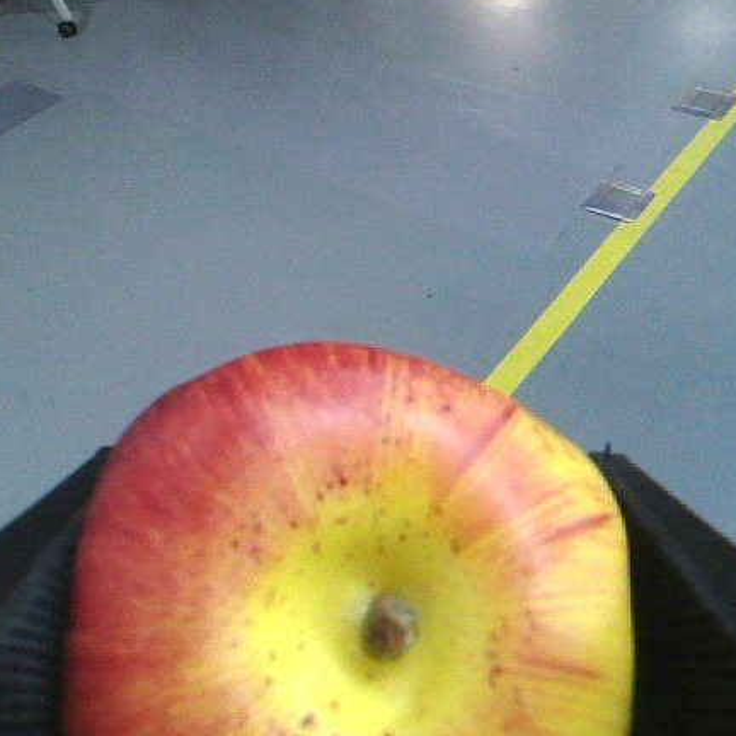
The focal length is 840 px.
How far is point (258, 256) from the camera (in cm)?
187.2
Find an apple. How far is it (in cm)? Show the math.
Position in the image: (339, 539)
Opposite edges: (80, 539), (624, 539)
Apparent size = 624 - 80 = 544 px
Actual size ≈ 6.0 cm
Depth = focal length · actual size / apparent size = 840 · 6.0 / 544 = 9.3 cm
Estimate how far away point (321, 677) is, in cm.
8.7
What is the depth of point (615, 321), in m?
1.583
